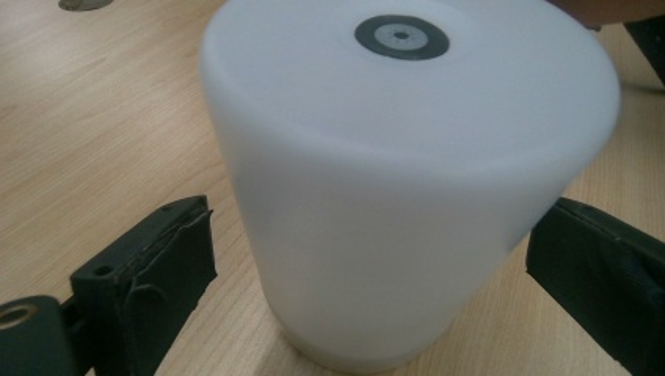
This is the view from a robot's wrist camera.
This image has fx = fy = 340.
The distance from the camera to the point at (x=356, y=281) exceeds that to the cylinder at (x=400, y=180) by 26 millimetres.
Seen from the camera, the point at (x=386, y=248) lies at a depth of 67 millimetres.
In camera coordinates, the point at (x=642, y=151) has a depth of 228 millimetres.
Measured from the camera, the point at (x=323, y=303) is 93 millimetres away.
From the viewpoint of this photo, the point at (x=552, y=149) is 55 millimetres away.
Relative to the camera, the point at (x=203, y=130) sits at a depth of 224 millimetres.
The camera sees the point at (x=127, y=21) at a depth of 312 millimetres.
